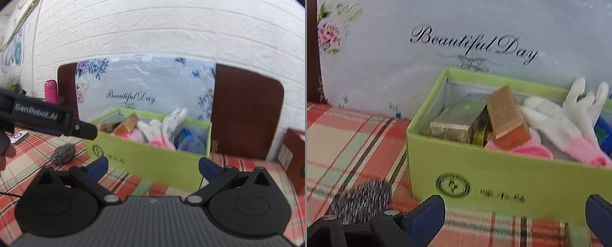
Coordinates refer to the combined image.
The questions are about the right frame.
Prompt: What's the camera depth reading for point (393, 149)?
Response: 0.371 m.

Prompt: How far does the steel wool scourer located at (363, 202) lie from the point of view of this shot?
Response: 0.246 m.

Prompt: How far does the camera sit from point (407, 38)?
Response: 0.379 m.

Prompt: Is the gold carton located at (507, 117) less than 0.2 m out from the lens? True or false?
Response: False.

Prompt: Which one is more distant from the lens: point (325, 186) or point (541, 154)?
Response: Point (325, 186).

